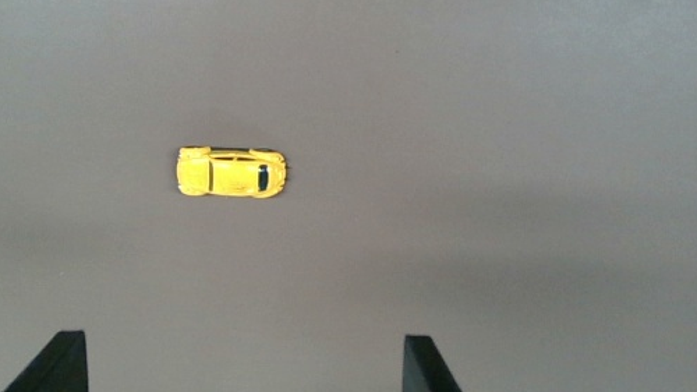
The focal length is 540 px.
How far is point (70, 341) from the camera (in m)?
0.145
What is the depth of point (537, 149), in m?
0.522
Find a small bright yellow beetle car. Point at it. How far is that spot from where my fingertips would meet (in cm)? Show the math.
Where the fingertips would meet: at (249, 346), depth ~ 16.4 cm
Small bright yellow beetle car: at (230, 172), depth ~ 51.3 cm
Ahead = object depth - fingertip depth = 51.3 - 16.4 = 34.9 cm
Right of the fingertips ~ -4.1 cm
Down from the fingertips ~ -3.9 cm
Distance = sqrt(ahead**2 + right**2 + down**2) = sqrt(34.9**2 + (-4.1)**2 + (-3.9)**2) = 35.4 cm
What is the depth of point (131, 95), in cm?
53.1
